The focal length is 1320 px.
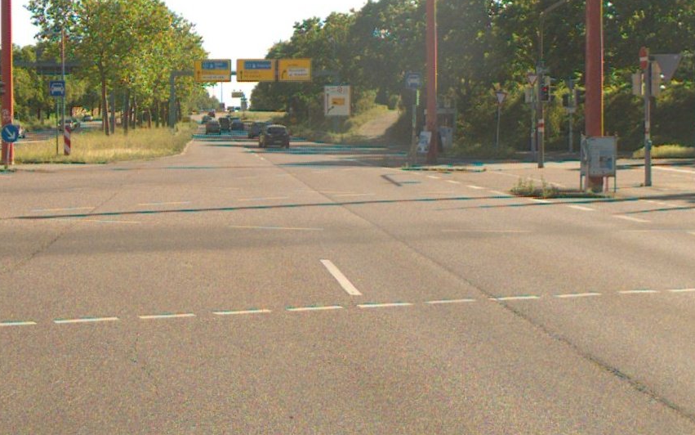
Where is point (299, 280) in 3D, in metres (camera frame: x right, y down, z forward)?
(-0.49, 0.61, 13.37)

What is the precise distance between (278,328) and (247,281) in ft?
9.79

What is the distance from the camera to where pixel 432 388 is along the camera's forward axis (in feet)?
26.8

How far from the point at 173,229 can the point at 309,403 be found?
11962mm

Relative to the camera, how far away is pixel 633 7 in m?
63.8

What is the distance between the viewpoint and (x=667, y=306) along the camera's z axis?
12140 mm

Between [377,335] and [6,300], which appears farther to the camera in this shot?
[6,300]

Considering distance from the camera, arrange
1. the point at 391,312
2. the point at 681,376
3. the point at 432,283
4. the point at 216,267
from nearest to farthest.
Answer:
the point at 681,376 < the point at 391,312 < the point at 432,283 < the point at 216,267

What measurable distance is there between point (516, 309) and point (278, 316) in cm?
220

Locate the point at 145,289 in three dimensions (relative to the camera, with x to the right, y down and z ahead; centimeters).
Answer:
(-190, 66, 1240)

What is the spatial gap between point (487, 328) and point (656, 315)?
1.75 metres

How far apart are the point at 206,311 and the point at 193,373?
8.75 feet

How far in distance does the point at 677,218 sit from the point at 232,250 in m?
9.61

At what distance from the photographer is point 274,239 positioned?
1792 centimetres

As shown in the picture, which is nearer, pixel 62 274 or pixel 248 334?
pixel 248 334

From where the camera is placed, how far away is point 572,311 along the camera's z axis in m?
11.6

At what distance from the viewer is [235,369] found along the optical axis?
8626 mm

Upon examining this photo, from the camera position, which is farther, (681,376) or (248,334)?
(248,334)

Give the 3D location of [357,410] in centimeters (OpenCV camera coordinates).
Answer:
(5, 102, 749)

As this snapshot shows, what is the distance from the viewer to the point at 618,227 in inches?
811

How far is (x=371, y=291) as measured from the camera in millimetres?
12661

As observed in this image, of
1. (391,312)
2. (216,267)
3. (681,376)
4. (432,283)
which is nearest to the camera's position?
(681,376)

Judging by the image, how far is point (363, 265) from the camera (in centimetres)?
1495
